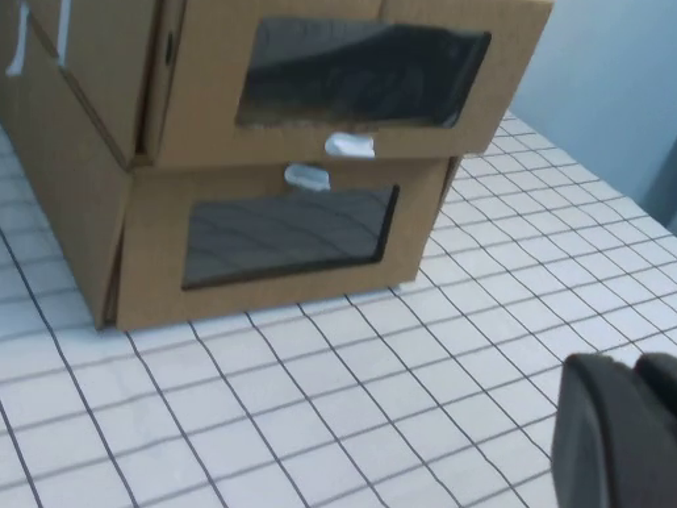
What's the range from the camera to the surface at (x=70, y=145)? Reply in plain English.

52.0 cm, roughly.

What's the range from the camera to the surface at (x=515, y=67)? Reply in plain English.

54.1 cm, roughly.

What's the range from the camera to the surface at (x=159, y=103)? Reply in plain English.

42.1 cm, roughly.

What's the range from the camera to the surface at (x=207, y=124)? Reply in plain English.

44.2 cm, roughly.

What's the range from the camera to the surface at (x=65, y=45)? Reply in plain English.

50.7 cm, roughly.

